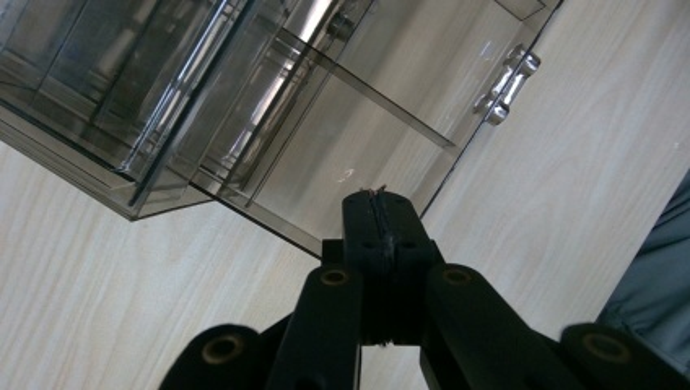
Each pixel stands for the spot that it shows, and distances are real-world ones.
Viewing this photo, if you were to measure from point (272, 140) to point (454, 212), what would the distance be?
4.49 inches

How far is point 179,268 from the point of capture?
0.689 feet

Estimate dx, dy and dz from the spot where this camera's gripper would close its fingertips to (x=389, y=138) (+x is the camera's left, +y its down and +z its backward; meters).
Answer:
(-0.016, -0.040, -0.090)

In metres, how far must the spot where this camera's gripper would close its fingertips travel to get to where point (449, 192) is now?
0.107

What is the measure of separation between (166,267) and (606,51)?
28.4 centimetres

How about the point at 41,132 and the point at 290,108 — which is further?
the point at 290,108

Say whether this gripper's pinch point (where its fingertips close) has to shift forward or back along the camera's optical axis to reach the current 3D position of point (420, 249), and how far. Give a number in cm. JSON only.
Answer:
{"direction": "back", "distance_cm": 3.2}

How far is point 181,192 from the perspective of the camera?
5.09 inches

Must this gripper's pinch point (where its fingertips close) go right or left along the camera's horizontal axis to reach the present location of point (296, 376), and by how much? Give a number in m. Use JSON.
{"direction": "left", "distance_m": 0.016}

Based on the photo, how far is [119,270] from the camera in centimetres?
21.0

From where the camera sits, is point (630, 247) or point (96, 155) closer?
point (96, 155)

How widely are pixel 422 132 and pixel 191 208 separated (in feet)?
0.465

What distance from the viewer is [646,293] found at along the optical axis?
10.49 inches

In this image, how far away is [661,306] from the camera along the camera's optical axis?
0.256 m

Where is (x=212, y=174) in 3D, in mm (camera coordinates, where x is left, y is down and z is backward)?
(77, -12, -204)

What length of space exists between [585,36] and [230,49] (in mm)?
202

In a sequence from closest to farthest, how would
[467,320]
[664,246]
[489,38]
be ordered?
[467,320], [489,38], [664,246]

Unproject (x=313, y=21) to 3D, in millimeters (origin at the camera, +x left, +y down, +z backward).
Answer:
(18, -97, -197)

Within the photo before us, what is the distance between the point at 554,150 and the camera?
0.204m

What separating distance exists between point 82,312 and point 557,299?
28.8 cm

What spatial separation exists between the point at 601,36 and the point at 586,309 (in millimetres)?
160

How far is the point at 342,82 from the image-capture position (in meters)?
0.200

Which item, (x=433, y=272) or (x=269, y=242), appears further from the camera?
(x=269, y=242)

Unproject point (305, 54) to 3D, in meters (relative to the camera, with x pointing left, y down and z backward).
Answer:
(0.023, -0.080, -0.199)

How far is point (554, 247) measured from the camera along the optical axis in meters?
0.209

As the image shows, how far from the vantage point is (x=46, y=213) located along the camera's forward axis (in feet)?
0.680

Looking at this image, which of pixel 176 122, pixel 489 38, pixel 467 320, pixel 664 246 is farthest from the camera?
pixel 664 246
